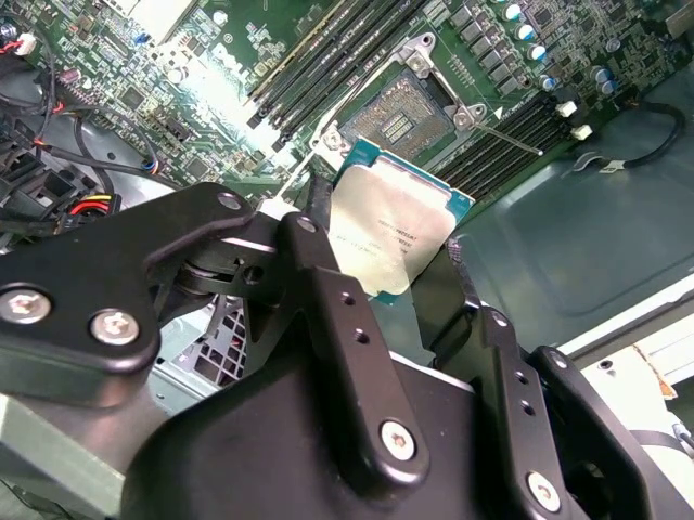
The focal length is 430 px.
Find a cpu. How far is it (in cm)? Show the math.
Pixel: (397, 217)
Opposite edges: (331, 195), (434, 254)
Apparent span = sqrt((434 - 331)**2 + (254 - 195)**2) = 119 px
Physical span ~ 4.2 cm
Distance = focal length * physical span / apparent span = 430 * 4.2 / 119 = 15.2 cm
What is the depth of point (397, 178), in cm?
13.9
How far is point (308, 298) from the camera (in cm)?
8.6
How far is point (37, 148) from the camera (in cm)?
25.9
